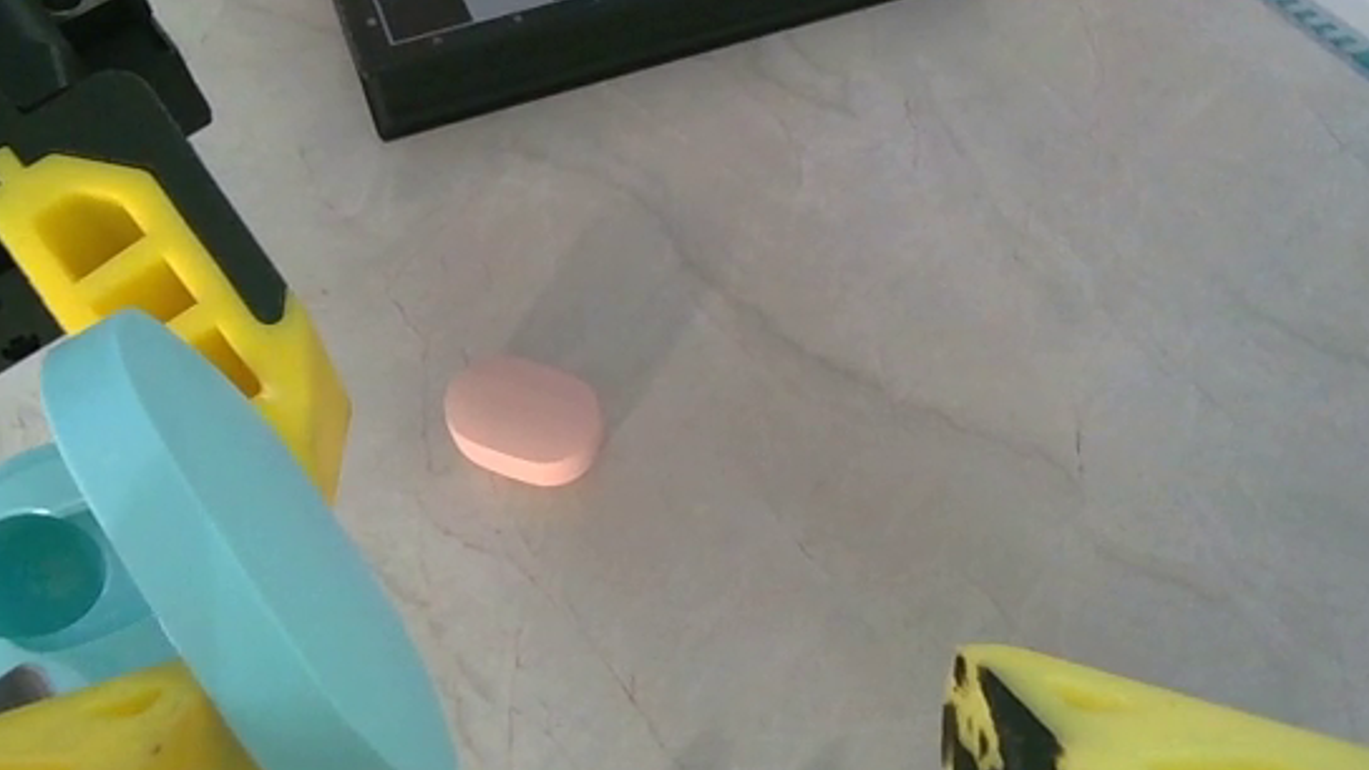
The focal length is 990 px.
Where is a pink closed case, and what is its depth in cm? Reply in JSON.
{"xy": [524, 421], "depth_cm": 36.1}
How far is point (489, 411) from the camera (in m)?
0.364
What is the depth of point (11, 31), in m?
0.127
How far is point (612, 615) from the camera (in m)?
0.342
